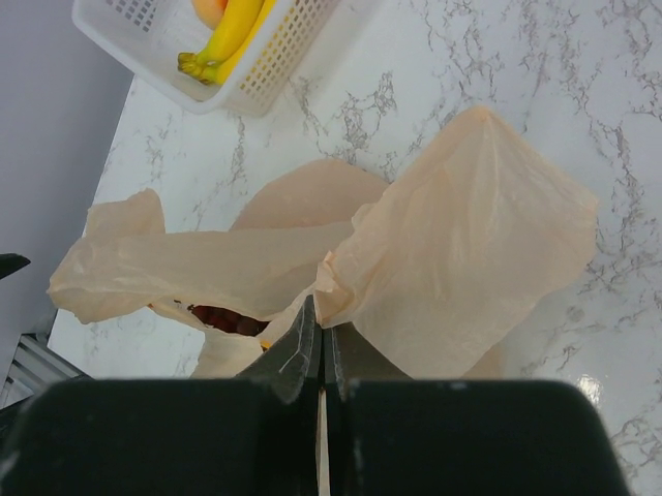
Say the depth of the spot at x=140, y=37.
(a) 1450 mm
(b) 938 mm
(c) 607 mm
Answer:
c
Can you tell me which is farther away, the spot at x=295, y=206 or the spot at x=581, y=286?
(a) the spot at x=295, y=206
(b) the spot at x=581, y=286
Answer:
a
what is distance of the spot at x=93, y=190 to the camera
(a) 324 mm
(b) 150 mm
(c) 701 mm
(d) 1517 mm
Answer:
c
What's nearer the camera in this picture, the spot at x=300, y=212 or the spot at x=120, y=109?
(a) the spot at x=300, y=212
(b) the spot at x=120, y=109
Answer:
a
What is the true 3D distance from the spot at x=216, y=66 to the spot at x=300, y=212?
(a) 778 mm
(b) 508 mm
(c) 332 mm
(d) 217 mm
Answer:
d
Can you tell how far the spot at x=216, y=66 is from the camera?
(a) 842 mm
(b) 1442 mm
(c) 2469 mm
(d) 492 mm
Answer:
d
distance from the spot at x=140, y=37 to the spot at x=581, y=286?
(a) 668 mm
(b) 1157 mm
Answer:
a
